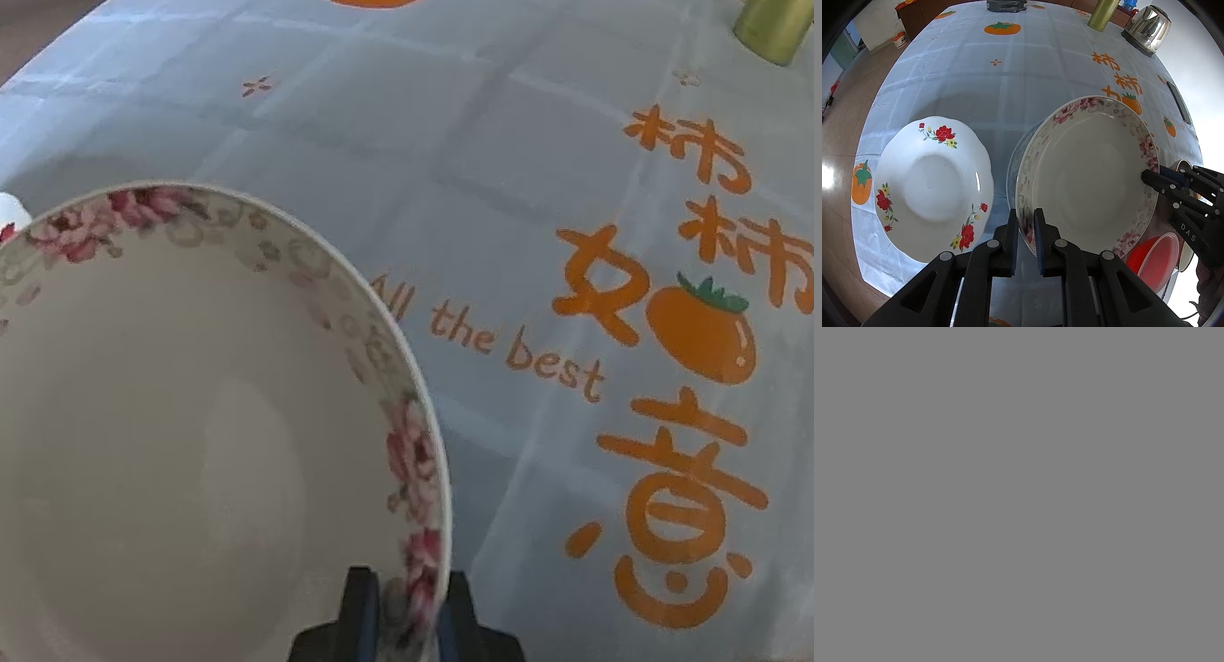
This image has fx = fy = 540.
depth of pixel (253, 220) -> From the viewpoint of this photo, pixel (253, 220) is 13.0 centimeters away.
am i right that pixel (635, 228) is further from camera than pixel (304, 253)
Write 1 for yes and 0 for no. -> 1
depth from camera for pixel (183, 262) -> Along the camera's viewing axis, pixel (183, 262) is 14.1 centimeters out.
